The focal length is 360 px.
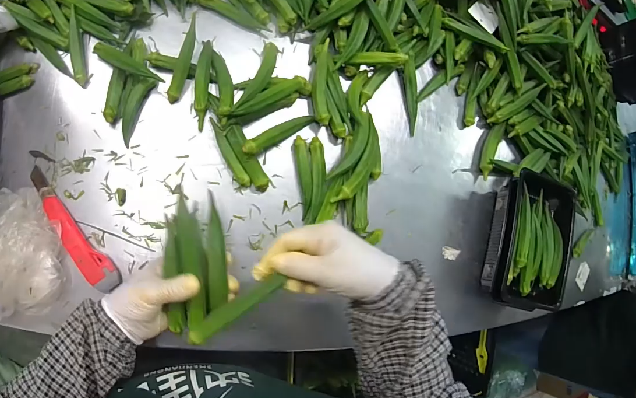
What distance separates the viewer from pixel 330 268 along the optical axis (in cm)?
29.4

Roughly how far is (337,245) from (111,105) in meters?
0.317

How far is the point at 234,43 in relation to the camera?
45.4cm

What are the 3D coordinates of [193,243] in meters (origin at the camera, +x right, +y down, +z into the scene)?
(-0.115, 0.042, 0.316)

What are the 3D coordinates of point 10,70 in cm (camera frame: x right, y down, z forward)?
(-41.2, -18.3, 33.0)

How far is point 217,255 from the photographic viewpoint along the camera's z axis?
1.090ft

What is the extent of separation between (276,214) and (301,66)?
214 millimetres

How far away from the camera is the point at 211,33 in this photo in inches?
17.49

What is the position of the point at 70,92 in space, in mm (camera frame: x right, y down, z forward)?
(-323, -147, 377)

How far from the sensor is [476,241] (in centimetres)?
53.9

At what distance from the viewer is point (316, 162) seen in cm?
45.5

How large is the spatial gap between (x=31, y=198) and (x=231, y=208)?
0.262m

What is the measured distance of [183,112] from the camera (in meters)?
0.424

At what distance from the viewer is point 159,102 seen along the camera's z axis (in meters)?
0.416

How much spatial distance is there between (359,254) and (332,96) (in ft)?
0.805

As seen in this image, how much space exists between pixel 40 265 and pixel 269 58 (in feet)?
1.288

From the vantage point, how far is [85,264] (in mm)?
352

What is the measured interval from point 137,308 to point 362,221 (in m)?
0.291

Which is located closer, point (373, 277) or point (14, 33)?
point (373, 277)
